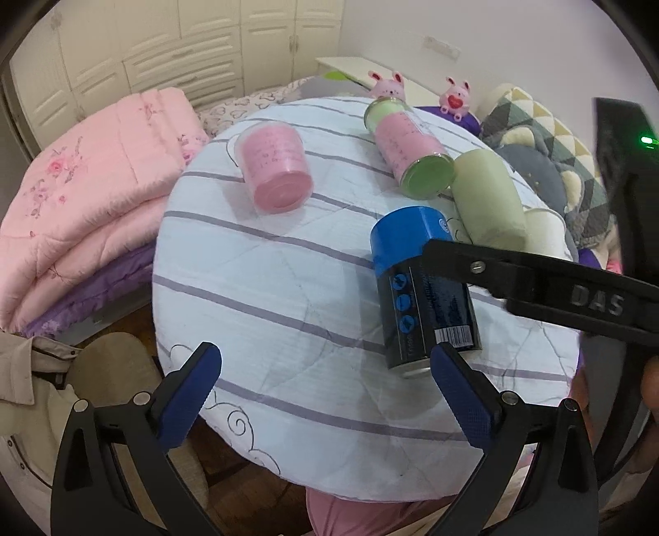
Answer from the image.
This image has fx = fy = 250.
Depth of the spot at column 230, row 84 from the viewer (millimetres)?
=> 1347 mm.
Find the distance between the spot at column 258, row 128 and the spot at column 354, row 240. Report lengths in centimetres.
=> 14 cm.
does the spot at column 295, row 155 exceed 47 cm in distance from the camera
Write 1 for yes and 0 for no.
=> 0
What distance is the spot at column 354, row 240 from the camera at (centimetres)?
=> 22 cm.
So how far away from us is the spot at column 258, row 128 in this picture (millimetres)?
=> 201 mm.
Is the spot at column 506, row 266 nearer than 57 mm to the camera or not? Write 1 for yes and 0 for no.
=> 0
